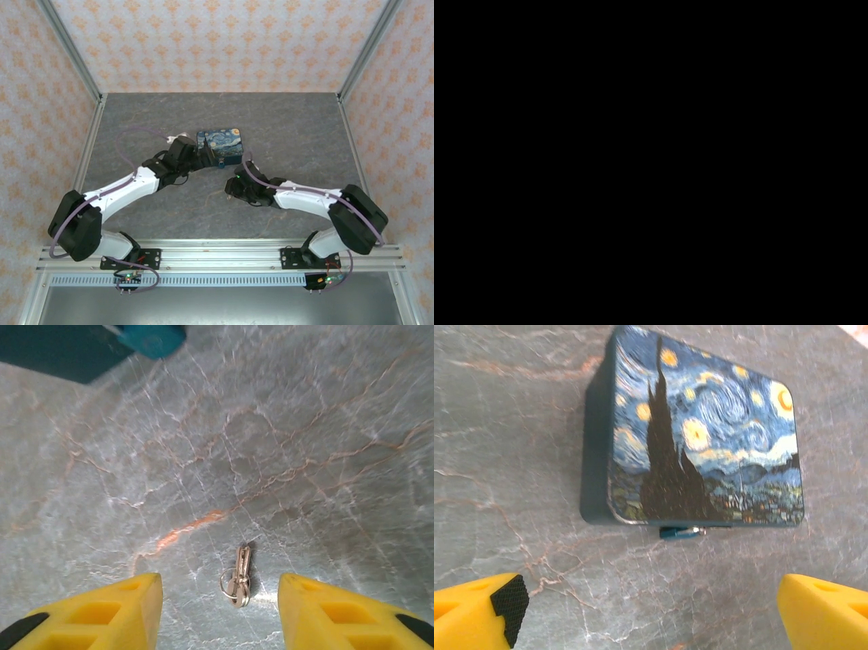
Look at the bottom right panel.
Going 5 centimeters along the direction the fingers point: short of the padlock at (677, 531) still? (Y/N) Y
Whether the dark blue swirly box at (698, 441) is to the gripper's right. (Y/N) Y
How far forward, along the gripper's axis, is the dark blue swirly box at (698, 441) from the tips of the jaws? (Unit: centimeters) Still 10.8 centimeters.
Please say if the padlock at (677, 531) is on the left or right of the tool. Right, that's it.
